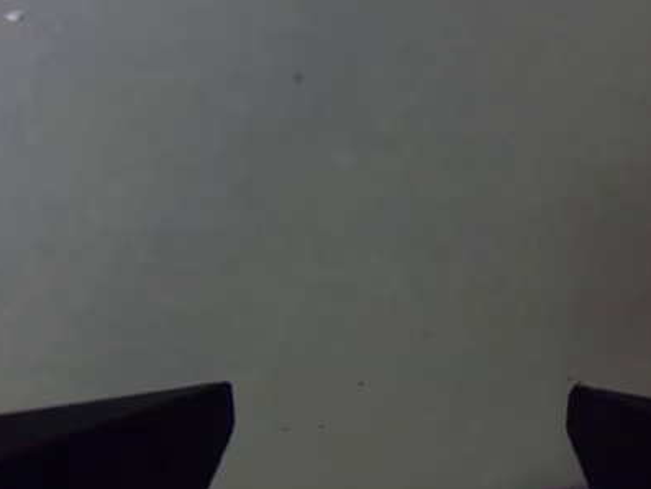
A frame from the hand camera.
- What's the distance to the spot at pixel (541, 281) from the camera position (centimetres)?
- 36.5 cm.
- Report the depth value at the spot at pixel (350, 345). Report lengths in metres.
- 0.389 m.
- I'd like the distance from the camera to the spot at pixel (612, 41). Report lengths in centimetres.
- 30.0 cm.
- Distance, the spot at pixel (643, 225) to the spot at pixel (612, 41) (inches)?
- 5.1 in.
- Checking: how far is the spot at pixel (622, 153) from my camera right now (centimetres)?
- 32.7 cm.
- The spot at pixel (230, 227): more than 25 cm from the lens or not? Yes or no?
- Yes.
